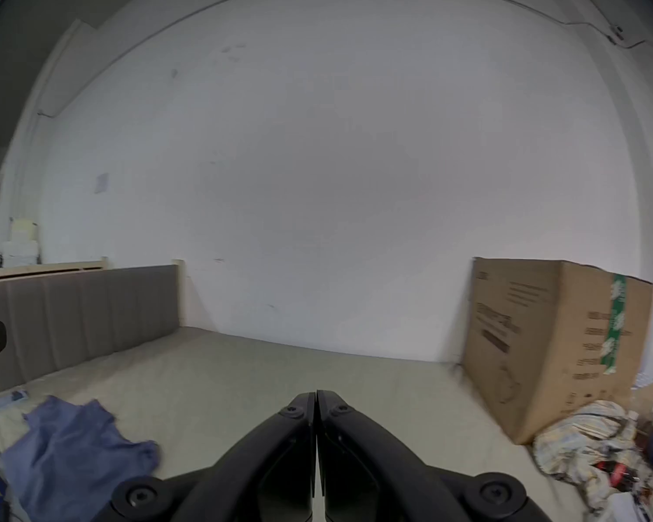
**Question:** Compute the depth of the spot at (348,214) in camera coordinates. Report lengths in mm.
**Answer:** I'd estimate 1111mm.

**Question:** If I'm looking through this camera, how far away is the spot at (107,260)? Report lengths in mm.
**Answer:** Somewhere near 1423mm.

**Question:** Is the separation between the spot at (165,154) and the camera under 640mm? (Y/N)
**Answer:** N

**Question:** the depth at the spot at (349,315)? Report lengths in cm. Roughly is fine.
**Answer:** Maybe 111cm.

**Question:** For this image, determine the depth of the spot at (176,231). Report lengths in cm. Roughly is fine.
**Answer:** It's 129cm away.

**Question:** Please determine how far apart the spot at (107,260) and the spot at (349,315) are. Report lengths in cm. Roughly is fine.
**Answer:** Estimated: 183cm.

